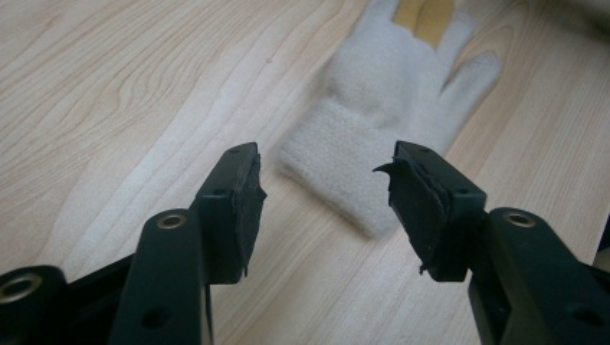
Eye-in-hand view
Q1. Say whether pixel (238, 114) is located less than 40 cm from the camera that shot this. (Y/N)
A1. Y

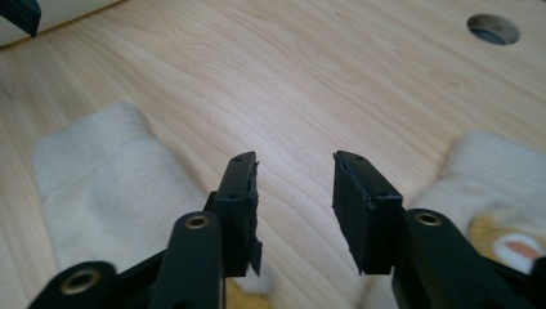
Q2. Say whether pixel (491, 186) is located less than 9 cm from the camera that shot this. (Y/N)
A2. N

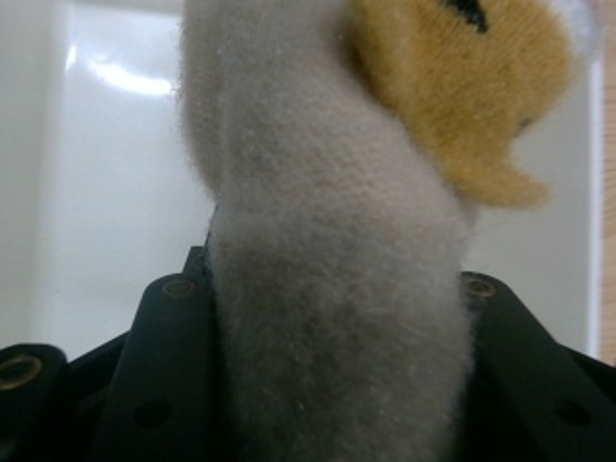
Q3. Say whether the plush toy @ (330, 239) is located less than 9 cm from the camera that shot this. (Y/N)
A3. Y

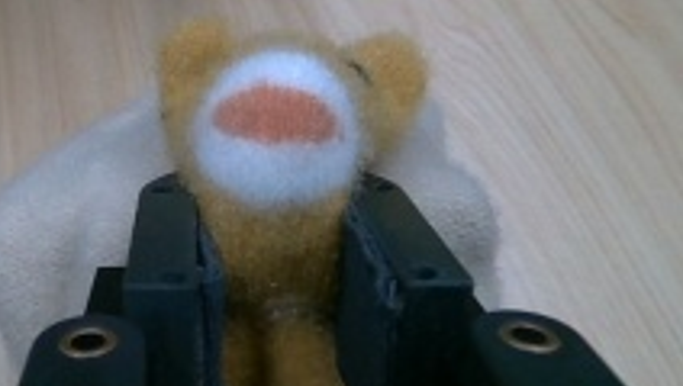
Q4. Say whether pixel (66, 133) is located less than 17 cm from the camera that shot this. (Y/N)
A4. N

